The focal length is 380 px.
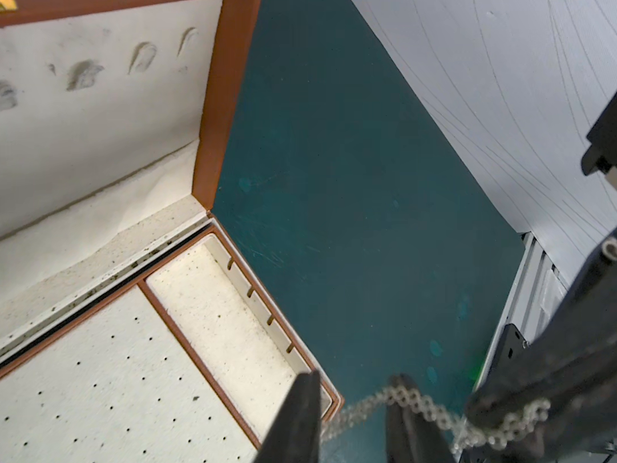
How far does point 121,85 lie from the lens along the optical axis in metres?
0.177

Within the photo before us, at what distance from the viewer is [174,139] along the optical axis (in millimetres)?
238

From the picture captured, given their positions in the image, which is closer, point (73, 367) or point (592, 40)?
point (73, 367)

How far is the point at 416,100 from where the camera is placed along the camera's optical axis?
2.000 feet

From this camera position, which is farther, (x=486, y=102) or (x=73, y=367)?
(x=486, y=102)

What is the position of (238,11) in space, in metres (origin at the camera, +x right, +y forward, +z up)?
(-0.033, 0.178, 0.099)

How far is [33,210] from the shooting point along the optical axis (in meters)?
0.199

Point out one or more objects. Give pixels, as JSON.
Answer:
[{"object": "silvery jewelry chain", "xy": [520, 419]}]

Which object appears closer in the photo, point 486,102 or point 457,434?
point 457,434

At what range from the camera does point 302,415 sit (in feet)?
0.274

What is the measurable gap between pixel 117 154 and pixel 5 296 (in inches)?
3.46

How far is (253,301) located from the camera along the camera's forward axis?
300 mm

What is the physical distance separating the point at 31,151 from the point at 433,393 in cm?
41.2

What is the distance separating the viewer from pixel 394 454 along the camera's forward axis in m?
0.075

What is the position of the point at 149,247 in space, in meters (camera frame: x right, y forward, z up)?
(-0.102, 0.271, -0.008)

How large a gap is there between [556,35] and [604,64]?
0.075 meters

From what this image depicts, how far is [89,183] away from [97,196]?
0.011 metres

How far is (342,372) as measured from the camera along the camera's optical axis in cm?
38.3
